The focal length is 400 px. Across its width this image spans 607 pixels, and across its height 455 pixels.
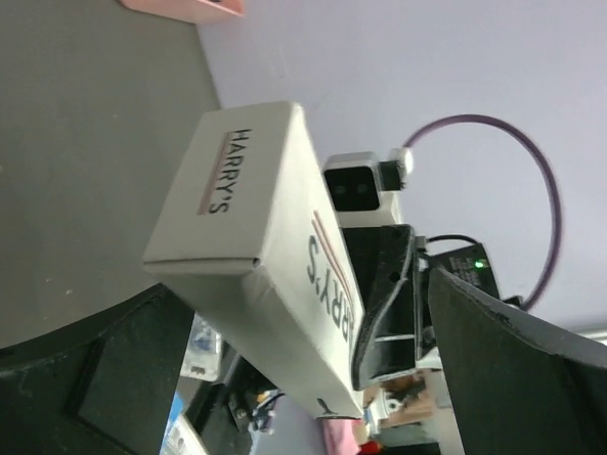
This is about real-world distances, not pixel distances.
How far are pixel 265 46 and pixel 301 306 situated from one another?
0.732m

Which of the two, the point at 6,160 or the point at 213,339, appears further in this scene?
the point at 213,339

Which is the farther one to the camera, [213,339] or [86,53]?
[213,339]

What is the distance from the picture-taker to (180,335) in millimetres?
133

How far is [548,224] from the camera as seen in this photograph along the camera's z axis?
0.772m

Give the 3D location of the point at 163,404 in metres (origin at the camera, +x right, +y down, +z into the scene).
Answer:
(-0.042, 0.052, 0.118)

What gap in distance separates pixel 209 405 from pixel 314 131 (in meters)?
0.523

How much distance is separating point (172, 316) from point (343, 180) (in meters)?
0.205

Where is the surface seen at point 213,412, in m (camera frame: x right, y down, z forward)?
(-0.113, 0.232, 0.498)

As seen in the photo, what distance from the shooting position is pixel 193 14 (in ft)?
2.043

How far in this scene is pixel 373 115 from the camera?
30.14 inches

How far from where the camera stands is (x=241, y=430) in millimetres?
553

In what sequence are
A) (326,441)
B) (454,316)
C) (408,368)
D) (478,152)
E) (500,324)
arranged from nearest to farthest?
(500,324)
(454,316)
(408,368)
(478,152)
(326,441)

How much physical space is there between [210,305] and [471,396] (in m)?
0.075

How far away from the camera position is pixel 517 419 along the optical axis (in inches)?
3.26

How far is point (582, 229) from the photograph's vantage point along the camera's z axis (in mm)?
771

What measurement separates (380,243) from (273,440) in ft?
1.730

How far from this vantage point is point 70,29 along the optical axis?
391 millimetres

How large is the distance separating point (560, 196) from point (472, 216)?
0.544ft

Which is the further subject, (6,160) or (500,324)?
(6,160)

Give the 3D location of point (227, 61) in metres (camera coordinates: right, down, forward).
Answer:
(-0.145, -0.317, 0.762)

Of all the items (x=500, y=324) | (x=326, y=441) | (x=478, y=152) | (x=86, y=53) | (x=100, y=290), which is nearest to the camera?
(x=500, y=324)

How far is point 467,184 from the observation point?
770 mm
